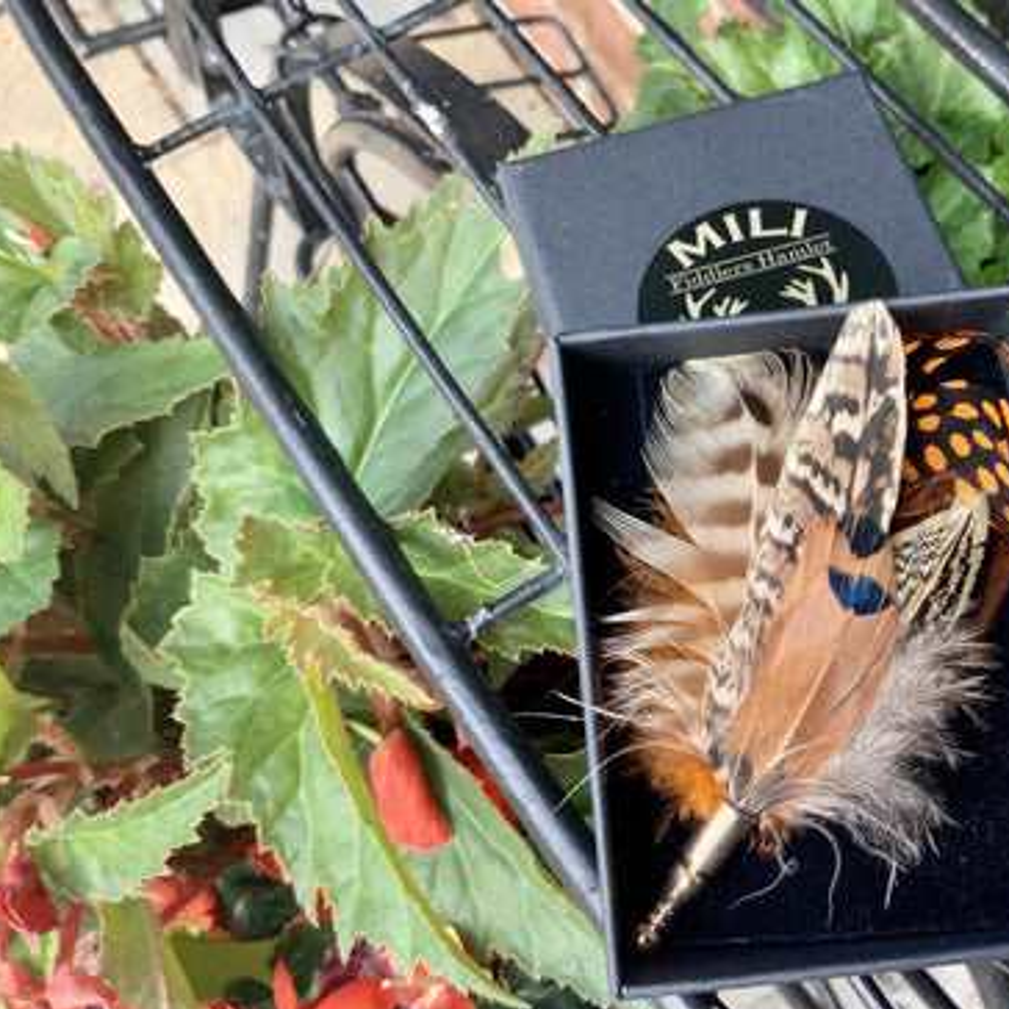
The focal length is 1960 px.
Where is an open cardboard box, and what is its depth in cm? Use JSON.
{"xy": [993, 796], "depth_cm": 32.5}
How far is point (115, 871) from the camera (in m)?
0.37
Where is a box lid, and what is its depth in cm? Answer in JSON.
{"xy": [724, 214], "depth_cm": 38.5}
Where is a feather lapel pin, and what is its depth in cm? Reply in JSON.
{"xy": [810, 591], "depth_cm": 31.6}
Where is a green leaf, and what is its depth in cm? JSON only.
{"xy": [303, 783], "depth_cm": 39.5}
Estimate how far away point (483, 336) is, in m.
0.42
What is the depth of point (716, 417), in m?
0.33
